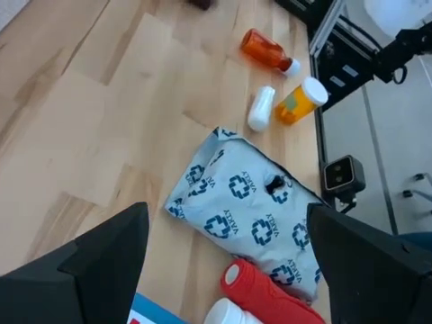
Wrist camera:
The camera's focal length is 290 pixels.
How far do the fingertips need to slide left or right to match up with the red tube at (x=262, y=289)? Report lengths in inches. right 1.8
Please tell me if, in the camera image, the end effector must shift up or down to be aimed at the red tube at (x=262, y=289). down
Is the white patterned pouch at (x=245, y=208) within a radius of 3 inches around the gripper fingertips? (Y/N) N
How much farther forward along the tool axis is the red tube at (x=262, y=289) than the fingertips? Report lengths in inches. 4.6
